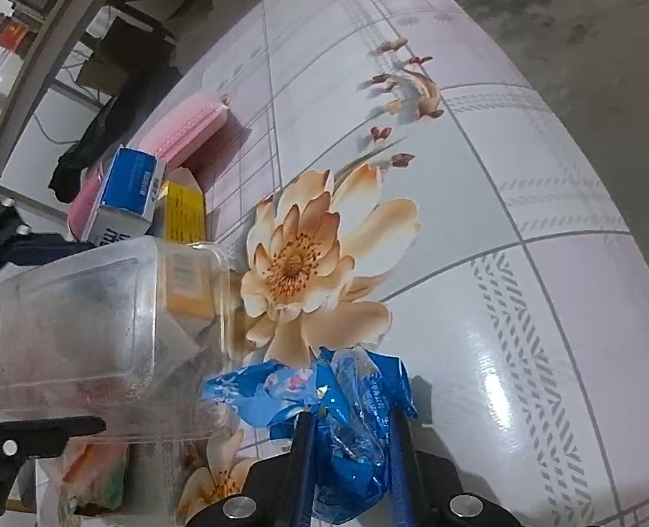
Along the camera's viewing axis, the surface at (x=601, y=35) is 0.618 m out.
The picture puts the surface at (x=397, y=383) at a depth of 0.105 m.
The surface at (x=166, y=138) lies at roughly 0.271 m from the camera.
